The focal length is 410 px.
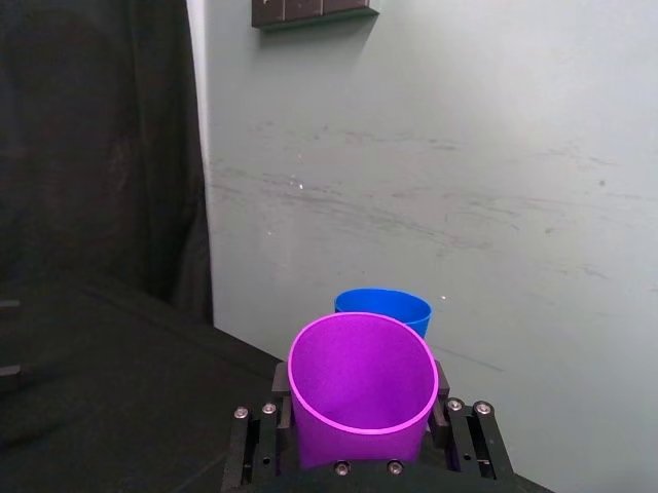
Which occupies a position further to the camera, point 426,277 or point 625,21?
point 426,277

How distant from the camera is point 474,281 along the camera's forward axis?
2.052 ft

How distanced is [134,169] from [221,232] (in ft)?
0.811

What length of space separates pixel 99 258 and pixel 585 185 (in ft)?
2.834

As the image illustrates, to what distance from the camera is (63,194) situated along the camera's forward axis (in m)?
0.754

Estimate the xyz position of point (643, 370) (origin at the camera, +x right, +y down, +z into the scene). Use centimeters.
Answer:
(39.9, 15.6, 50.9)

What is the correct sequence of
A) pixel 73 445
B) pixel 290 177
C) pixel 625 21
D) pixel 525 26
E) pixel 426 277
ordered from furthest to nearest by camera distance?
pixel 290 177 → pixel 426 277 → pixel 525 26 → pixel 625 21 → pixel 73 445

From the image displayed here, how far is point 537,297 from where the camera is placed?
57.1 centimetres

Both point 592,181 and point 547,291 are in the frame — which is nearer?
point 592,181

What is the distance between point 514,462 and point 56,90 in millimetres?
1003

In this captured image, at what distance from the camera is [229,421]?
40.3 centimetres

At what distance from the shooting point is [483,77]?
565 mm

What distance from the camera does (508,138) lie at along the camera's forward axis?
0.559 m

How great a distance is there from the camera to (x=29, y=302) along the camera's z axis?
633 millimetres

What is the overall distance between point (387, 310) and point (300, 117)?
0.578 meters

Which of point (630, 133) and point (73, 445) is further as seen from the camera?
point (630, 133)

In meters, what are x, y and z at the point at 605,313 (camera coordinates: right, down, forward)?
(0.361, 0.087, 0.523)

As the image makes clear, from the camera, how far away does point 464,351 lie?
65.7 centimetres

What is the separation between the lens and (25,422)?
38.1 centimetres

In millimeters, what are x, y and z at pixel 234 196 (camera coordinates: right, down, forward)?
(-219, -119, 948)

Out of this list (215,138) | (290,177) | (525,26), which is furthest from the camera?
(215,138)

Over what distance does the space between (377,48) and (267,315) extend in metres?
0.607

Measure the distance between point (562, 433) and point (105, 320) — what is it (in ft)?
2.261
